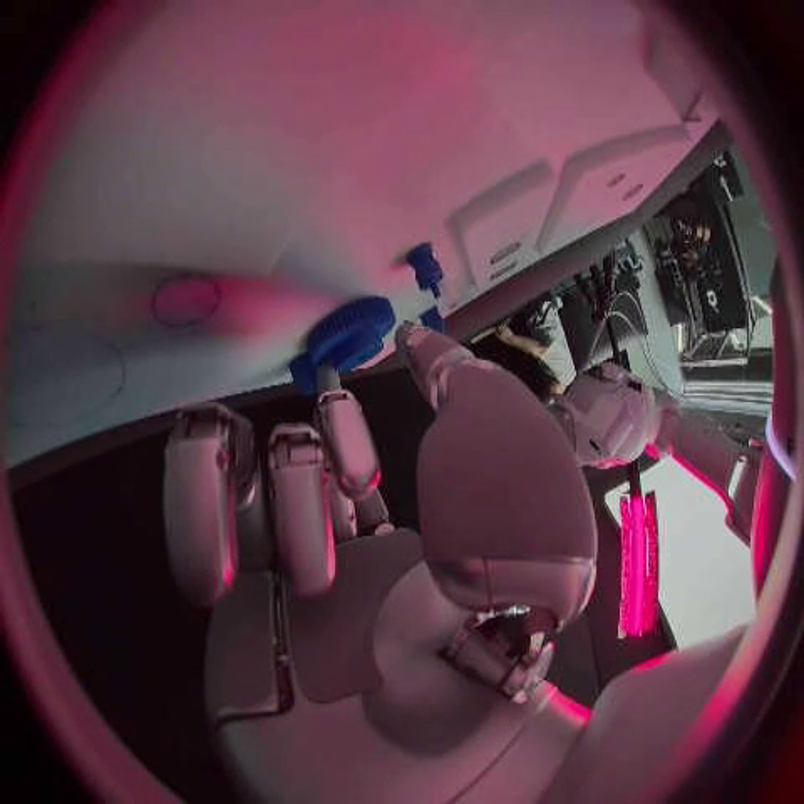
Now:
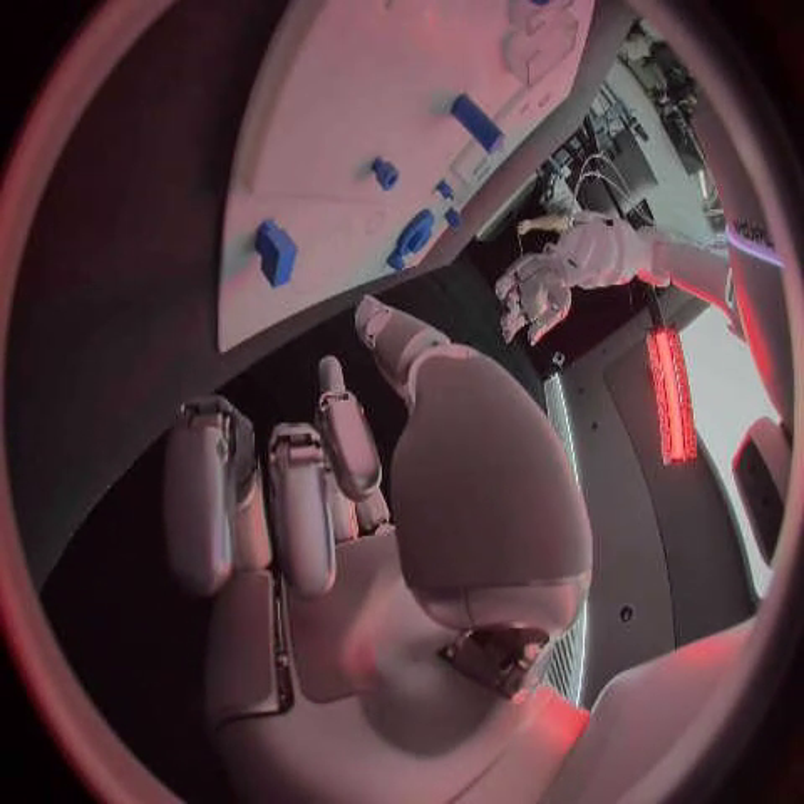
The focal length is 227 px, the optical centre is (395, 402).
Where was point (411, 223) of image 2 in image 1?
[337, 316]
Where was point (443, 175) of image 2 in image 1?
[429, 230]
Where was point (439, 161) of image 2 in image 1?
[425, 174]
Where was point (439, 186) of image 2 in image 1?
[415, 256]
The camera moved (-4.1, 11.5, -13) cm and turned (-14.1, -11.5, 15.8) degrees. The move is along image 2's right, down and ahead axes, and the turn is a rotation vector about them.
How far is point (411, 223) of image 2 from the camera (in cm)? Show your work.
In image 1: (337, 316)
Lens distortion: too large to triangulate
Depth by eye ≈ 24.6 cm
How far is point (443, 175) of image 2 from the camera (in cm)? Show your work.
In image 1: (429, 230)
Lens distortion: too large to triangulate
Depth by eye ≈ 20.2 cm
